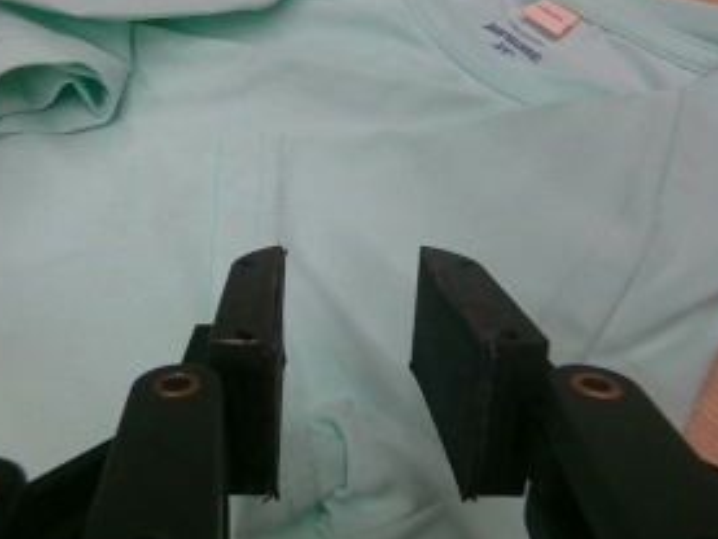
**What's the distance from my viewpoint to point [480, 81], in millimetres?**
177 millimetres

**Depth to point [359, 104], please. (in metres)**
0.173 metres

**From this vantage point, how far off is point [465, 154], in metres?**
0.164 metres

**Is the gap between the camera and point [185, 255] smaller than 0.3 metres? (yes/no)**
yes

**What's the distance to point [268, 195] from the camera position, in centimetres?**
15.9 centimetres

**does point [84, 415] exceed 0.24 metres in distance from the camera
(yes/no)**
no

